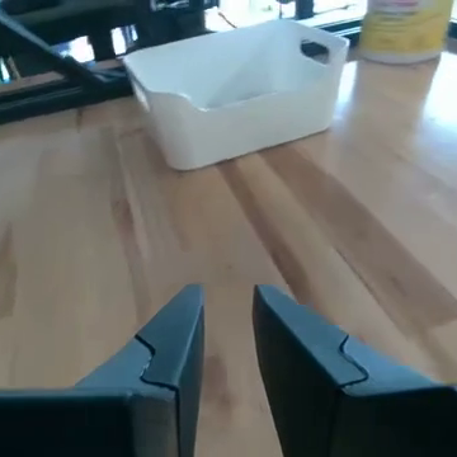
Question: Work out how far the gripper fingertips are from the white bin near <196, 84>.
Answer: roughly 42.1 centimetres

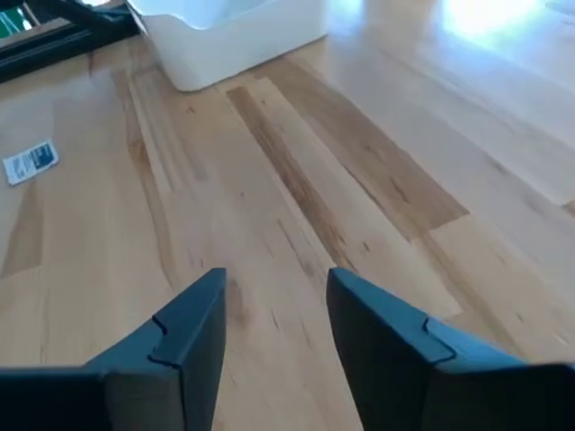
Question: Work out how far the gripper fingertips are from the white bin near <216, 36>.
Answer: roughly 31.6 centimetres

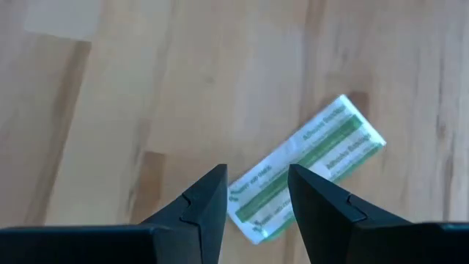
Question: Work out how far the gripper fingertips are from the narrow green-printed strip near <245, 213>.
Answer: roughly 3.0 centimetres

